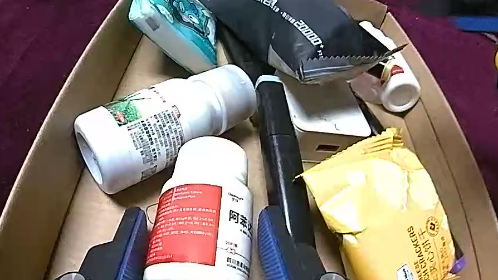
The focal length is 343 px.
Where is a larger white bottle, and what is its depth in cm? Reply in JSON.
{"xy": [163, 121], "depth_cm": 13.1}
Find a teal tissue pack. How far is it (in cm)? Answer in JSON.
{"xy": [171, 16], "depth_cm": 17.6}
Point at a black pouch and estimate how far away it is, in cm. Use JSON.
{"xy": [286, 21], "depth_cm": 15.6}
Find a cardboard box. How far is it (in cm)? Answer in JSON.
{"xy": [40, 155], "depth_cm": 11.0}
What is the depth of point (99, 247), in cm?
9.2
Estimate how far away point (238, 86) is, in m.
0.155
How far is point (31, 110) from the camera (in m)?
0.164
